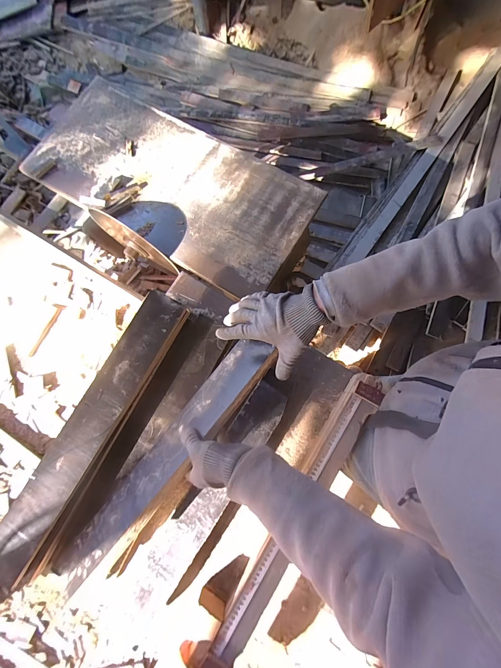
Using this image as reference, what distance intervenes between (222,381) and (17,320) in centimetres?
69.2

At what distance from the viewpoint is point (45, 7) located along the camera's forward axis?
5.431ft

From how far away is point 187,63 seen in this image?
1606 millimetres

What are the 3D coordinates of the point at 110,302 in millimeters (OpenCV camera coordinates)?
(-386, -87, 776)

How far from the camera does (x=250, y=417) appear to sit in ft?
2.010

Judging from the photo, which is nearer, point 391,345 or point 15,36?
point 391,345

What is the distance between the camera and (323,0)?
1.555m

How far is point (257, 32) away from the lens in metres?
1.698

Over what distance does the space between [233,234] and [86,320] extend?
471 millimetres

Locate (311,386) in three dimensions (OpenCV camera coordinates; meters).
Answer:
(0.148, 0.127, 0.681)

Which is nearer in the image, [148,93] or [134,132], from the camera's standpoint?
[134,132]

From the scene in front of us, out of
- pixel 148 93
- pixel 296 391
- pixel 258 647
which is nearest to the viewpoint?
pixel 296 391

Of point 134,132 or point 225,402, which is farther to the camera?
point 134,132

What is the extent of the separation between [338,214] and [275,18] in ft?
4.331

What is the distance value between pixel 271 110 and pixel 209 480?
6.312 feet

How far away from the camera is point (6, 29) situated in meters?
1.689

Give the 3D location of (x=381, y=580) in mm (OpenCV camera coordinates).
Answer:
(128, 240, 275)

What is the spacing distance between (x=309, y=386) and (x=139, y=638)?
1334 millimetres

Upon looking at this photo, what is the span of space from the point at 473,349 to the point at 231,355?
39.3 cm

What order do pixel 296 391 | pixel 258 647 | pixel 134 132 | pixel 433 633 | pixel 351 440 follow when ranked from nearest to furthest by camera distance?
1. pixel 433 633
2. pixel 351 440
3. pixel 296 391
4. pixel 134 132
5. pixel 258 647

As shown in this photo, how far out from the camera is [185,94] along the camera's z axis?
1573mm

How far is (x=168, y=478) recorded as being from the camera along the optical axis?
1.571ft

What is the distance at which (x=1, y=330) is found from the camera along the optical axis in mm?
800
